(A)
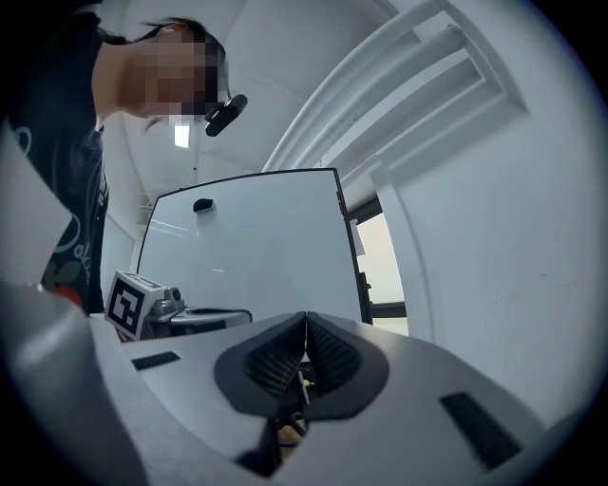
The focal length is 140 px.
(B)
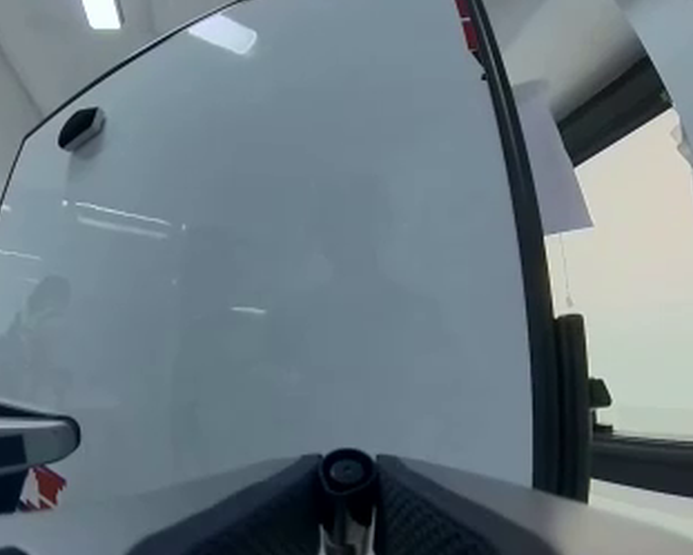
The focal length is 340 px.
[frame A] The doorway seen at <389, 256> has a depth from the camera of 40 inches.
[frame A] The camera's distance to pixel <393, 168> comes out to 29 inches.
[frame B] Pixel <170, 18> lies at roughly 74 inches from the camera.
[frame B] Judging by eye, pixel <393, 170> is 12 inches from the camera.
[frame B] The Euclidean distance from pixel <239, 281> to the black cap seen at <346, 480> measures 10 inches.
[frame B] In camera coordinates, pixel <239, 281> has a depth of 13 inches.
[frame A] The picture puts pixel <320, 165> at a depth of 41 inches.
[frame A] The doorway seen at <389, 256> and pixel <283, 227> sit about 34 inches from each other.
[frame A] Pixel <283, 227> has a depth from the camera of 24 inches.
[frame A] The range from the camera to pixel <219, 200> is 26 inches.
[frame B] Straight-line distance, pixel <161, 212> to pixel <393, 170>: 12 inches.
